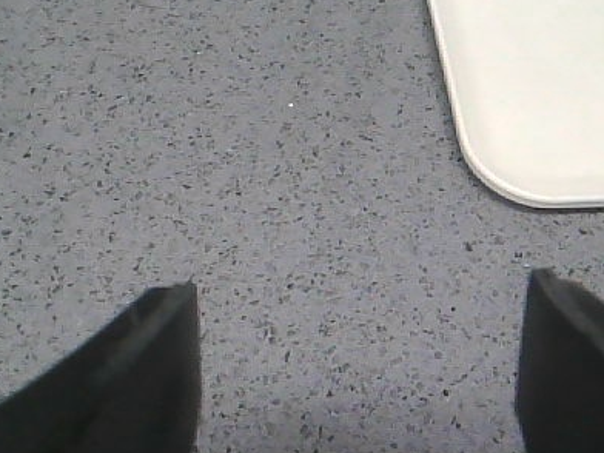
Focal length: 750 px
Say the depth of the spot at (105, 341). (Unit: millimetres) 98
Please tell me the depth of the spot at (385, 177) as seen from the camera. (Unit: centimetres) 31.5
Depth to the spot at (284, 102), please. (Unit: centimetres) 33.3
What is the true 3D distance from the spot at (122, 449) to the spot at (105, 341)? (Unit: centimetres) 1.4
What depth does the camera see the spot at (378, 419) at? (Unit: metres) 0.265
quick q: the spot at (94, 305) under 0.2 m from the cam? no
